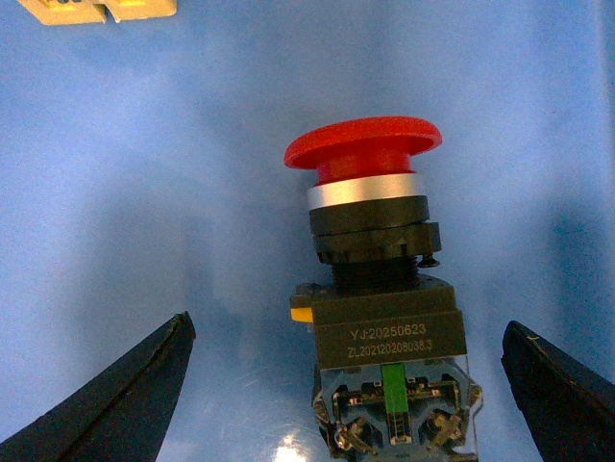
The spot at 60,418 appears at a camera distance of 64 mm.
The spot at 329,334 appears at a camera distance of 83 mm.
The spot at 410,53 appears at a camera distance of 123 mm.
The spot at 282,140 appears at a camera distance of 122 mm.
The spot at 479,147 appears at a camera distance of 120 mm.
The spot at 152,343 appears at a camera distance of 85 mm.
